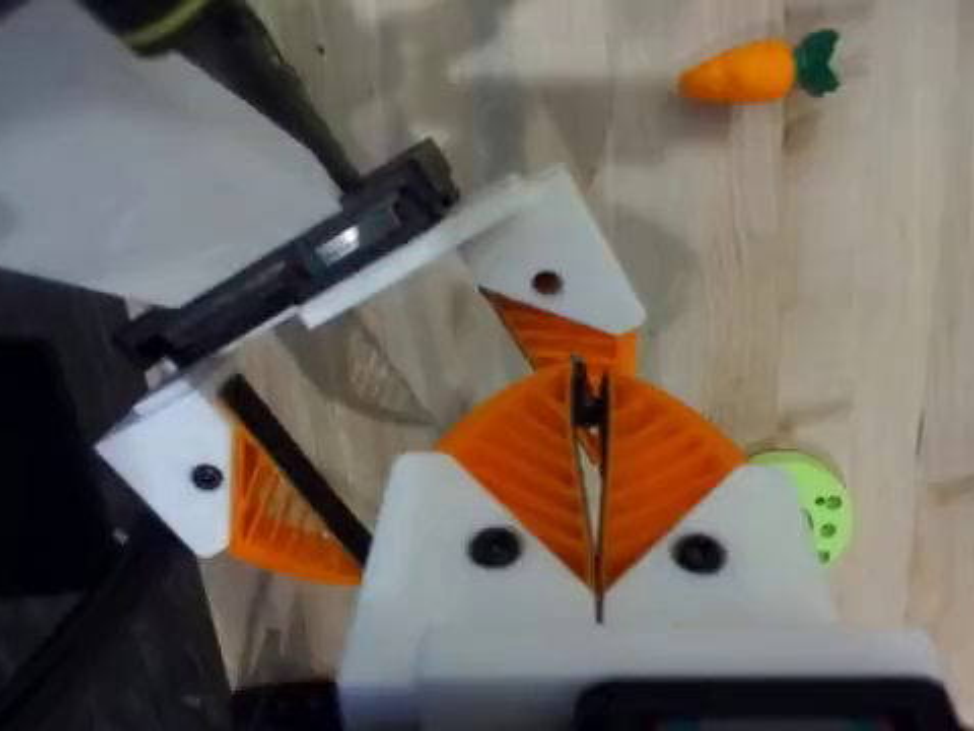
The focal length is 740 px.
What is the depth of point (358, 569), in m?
0.265
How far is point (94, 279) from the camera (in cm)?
16.9
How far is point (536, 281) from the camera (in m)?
0.228
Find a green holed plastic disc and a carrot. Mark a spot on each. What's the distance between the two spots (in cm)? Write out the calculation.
Green holed plastic disc: pixel (824, 496), depth ~ 44.2 cm
Carrot: pixel (757, 70), depth ~ 35.7 cm
Offset across the image ~ 23.0 cm
Depth offset = 44.2 - 35.7 = 8.5 cm
Straight-line distance = sqrt(offset across the image**2 + depth offset**2) = sqrt(23.0**2 + 8.5**2) = 24.5 cm
